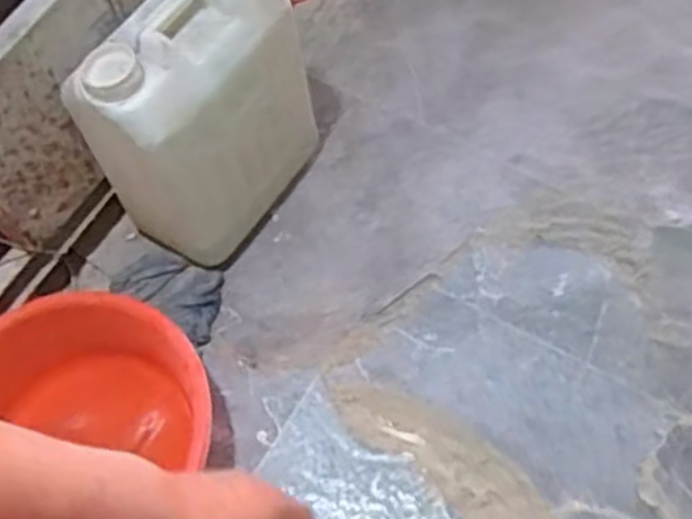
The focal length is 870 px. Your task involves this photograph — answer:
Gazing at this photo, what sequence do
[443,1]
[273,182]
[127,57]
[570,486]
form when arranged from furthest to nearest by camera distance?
[443,1]
[273,182]
[570,486]
[127,57]

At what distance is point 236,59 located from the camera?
1.247 m

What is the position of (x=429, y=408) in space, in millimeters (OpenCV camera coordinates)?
(130, 232, 1360)

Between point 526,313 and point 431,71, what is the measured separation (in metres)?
0.543

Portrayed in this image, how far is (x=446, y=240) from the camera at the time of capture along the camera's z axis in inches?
58.54

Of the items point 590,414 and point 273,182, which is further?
point 273,182

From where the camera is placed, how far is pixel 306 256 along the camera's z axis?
1.499 metres

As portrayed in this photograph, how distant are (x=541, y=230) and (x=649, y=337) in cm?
25.0

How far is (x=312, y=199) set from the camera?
1.550m

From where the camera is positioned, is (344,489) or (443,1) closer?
(344,489)

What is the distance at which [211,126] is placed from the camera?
1.212 m

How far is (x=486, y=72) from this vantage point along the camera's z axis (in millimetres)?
1676

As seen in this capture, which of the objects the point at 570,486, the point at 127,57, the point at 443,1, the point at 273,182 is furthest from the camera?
the point at 443,1

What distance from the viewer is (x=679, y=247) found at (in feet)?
4.746

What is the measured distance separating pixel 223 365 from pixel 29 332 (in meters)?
0.305

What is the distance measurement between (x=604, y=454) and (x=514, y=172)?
517 millimetres

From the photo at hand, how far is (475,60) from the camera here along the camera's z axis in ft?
5.545

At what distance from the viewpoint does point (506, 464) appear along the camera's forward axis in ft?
4.259

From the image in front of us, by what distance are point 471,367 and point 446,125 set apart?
47.9cm

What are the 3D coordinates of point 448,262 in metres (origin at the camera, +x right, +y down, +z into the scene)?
(0.174, 0.005, 1.471)

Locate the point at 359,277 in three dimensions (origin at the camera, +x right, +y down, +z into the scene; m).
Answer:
(0.023, 0.030, 1.474)

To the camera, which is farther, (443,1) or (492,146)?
(443,1)

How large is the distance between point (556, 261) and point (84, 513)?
113.7 cm
